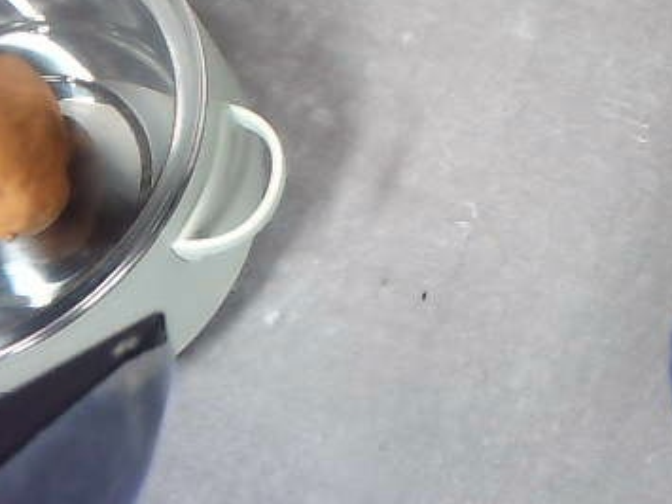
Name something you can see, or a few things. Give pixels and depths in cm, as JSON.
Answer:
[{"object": "pot", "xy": [229, 215], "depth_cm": 40.5}, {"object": "potato", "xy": [0, 156], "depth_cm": 42.0}, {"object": "lid", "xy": [88, 2], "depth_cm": 44.3}]

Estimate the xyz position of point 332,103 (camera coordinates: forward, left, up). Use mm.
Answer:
(520, 3, 91)

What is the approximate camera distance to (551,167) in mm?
492

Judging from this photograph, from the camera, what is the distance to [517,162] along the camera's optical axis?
0.50 m

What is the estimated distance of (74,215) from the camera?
1.542 ft

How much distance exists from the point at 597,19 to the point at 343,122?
173 mm

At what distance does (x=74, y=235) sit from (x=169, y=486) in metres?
0.14

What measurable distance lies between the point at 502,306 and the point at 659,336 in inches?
3.42

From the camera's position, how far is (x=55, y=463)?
8.5 centimetres

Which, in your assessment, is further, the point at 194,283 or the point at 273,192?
the point at 194,283

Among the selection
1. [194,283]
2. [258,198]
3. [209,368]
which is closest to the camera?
[194,283]

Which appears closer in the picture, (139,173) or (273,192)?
(273,192)

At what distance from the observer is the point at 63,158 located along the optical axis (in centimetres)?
44.3

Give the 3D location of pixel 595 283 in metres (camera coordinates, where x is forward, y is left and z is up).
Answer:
(0.471, -0.145, -0.018)

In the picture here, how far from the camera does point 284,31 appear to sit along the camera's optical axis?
53.7cm

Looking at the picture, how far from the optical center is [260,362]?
1.584 feet

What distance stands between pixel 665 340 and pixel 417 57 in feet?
0.73

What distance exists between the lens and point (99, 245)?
481mm
